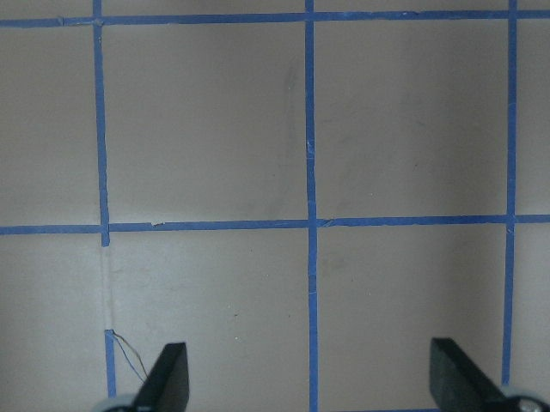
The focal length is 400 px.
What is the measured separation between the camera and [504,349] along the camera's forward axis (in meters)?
0.489

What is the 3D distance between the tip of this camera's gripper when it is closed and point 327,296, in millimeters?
329

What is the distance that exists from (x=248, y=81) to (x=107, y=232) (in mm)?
242

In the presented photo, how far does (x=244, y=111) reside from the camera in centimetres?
46.5

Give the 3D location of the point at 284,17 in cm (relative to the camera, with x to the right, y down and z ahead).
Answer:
(0.9, -21.6, 45.7)

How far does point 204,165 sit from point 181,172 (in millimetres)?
27

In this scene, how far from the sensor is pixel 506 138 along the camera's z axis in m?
0.470

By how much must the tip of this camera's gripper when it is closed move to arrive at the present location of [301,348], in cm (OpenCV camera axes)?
(1.8, 11.6, 32.6)

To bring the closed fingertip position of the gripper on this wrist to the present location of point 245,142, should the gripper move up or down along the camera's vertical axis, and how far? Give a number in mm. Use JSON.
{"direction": "up", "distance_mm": 133}

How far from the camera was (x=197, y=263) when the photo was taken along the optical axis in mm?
477

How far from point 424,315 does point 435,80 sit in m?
0.280

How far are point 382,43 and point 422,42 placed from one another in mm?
46

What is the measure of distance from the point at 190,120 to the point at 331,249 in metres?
0.225

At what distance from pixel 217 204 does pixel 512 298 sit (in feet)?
1.228

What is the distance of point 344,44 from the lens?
460mm

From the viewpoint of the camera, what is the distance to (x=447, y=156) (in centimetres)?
47.1

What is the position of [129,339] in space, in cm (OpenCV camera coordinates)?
(-17.8, 16.2, 48.3)

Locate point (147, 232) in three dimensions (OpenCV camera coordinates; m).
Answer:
(-0.153, 0.031, 0.474)

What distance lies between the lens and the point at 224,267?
0.478 m

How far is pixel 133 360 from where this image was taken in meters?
0.485

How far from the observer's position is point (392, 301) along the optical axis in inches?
19.02

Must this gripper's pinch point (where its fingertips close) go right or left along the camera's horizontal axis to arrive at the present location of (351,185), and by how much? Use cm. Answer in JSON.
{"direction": "right", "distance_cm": 7.7}
